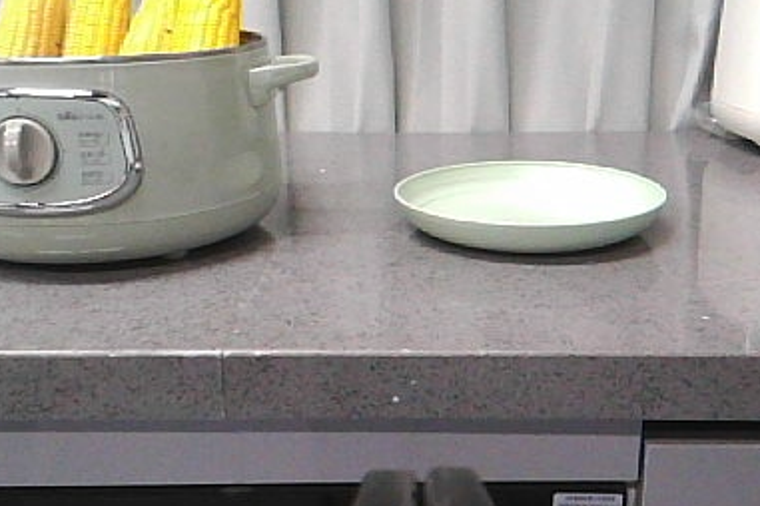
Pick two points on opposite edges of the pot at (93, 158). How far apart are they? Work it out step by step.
True size ≈ 12.4 cm
Endpoints: (93, 57), (95, 261)
Apparent size = √((95 − 93)² + (261 − 57)²) = 204 px
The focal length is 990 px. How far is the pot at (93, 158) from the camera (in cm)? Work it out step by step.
Depth = focal length × true size / apparent size = 990 × 12.4 / 204 = 60.2 cm
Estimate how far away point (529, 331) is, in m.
0.55
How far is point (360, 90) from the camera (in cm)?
111.3
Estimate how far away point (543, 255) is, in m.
0.67
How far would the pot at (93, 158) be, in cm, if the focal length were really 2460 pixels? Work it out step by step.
Depth = focal length × true size / apparent size = 2460 × 12.4 / 204 = 149.5 cm
